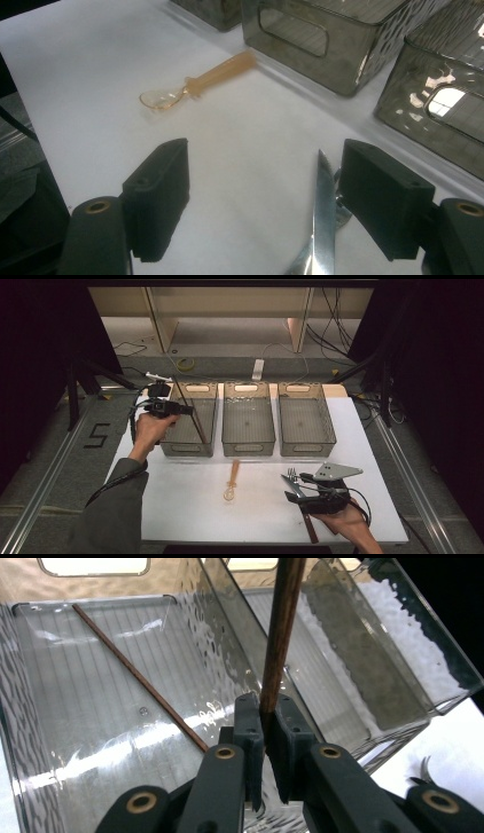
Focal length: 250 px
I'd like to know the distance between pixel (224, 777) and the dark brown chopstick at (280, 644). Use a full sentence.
Going straight from pixel (224, 777) to the dark brown chopstick at (280, 644) covers 0.040 metres.
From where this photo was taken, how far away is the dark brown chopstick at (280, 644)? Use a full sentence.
Measured from the camera, the dark brown chopstick at (280, 644) is 0.073 metres away.
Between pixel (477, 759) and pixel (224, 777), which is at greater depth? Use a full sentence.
Comparing pixel (477, 759) with pixel (224, 777), the object at greater depth is pixel (477, 759).
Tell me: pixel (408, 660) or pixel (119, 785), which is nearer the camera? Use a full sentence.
Out of pixel (408, 660) and pixel (119, 785), closest to the camera is pixel (119, 785).
